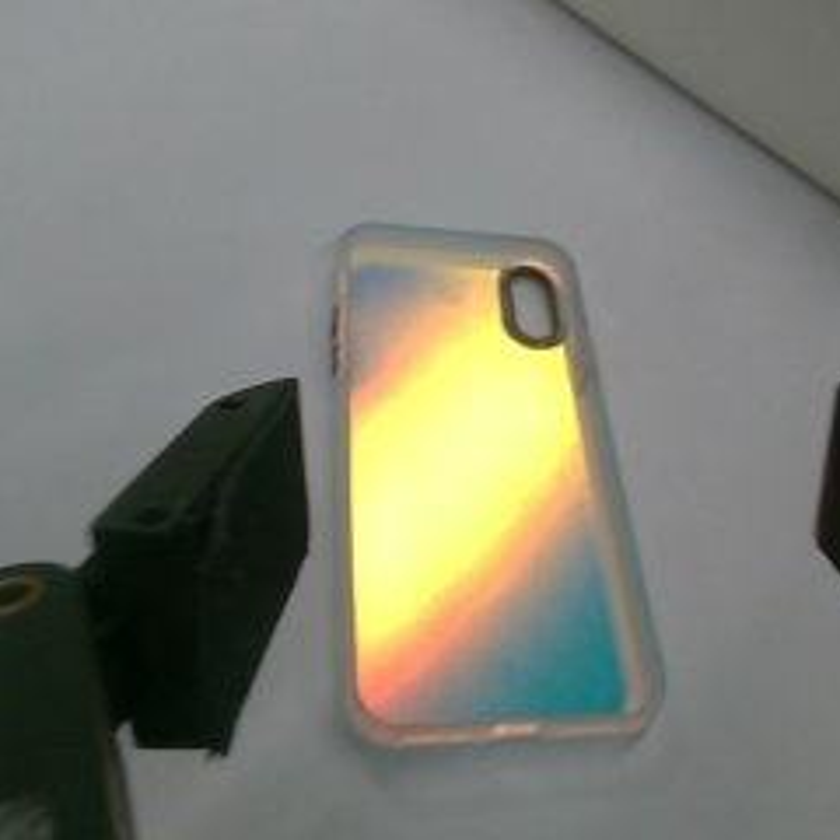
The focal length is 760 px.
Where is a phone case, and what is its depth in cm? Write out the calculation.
Position in the image: (481, 488)
Opposite edges: (345, 486), (618, 477)
Size in the image = √((618 − 345)² + (486 − 477)²) = 273 px
True size ≈ 7.5 cm
Depth = focal length × true size / size in the image = 760 × 7.5 / 273 = 20.9 cm
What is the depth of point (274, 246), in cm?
22.7
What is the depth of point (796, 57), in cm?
29.0
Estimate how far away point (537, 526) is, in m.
0.198
